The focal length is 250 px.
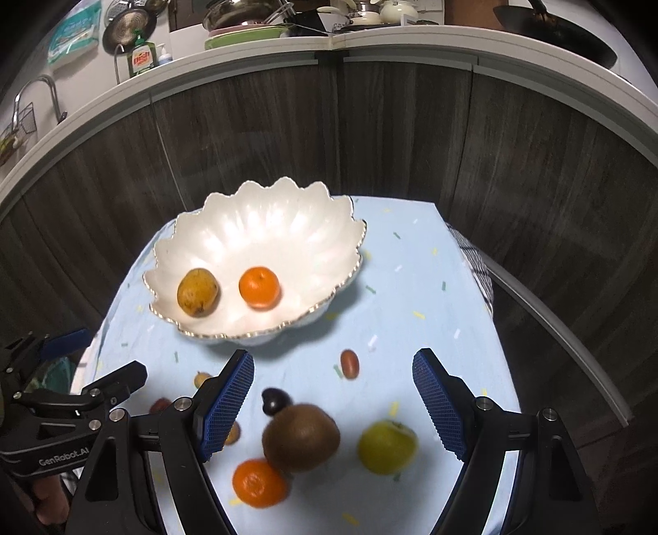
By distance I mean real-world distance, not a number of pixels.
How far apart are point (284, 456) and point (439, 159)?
48.7 centimetres

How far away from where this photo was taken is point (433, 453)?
0.567 feet

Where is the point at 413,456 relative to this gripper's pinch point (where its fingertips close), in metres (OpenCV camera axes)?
(0.059, 0.092, 0.020)

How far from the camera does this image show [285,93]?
46.6cm

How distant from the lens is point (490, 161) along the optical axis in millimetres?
308

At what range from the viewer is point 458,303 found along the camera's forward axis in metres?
0.278

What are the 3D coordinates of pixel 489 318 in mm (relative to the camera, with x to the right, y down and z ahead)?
(185, 43, 256)

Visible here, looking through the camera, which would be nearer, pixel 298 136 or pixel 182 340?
pixel 182 340

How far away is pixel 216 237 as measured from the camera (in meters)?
0.363

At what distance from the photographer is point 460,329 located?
0.255 m

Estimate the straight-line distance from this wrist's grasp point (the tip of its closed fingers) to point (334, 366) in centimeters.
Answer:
12.2

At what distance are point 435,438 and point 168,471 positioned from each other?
0.215 metres

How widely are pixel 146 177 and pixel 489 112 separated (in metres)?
0.663

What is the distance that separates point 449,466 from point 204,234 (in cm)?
42.9

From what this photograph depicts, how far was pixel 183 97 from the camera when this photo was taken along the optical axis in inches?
13.74

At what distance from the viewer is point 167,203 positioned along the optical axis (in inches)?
19.00

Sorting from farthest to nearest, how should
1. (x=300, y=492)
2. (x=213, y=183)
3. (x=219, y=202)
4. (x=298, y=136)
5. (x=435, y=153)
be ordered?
1. (x=298, y=136)
2. (x=213, y=183)
3. (x=435, y=153)
4. (x=219, y=202)
5. (x=300, y=492)

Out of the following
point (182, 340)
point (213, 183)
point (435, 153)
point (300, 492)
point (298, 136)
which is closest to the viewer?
point (300, 492)

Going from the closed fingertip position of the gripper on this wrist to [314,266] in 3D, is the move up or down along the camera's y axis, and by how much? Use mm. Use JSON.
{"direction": "up", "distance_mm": 58}

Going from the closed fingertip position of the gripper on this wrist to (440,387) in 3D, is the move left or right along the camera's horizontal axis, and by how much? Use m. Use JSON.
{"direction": "right", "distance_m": 0.039}

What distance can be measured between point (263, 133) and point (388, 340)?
534 millimetres

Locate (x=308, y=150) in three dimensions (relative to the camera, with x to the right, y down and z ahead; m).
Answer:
(-0.065, -0.352, 0.606)

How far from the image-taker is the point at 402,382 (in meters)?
0.224

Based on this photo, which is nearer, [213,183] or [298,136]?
[213,183]

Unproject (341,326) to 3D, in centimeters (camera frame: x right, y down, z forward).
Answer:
(1.0, 4.8, 27.3)

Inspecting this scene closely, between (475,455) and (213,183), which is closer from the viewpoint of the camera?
(475,455)

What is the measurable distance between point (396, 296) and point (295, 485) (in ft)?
0.755
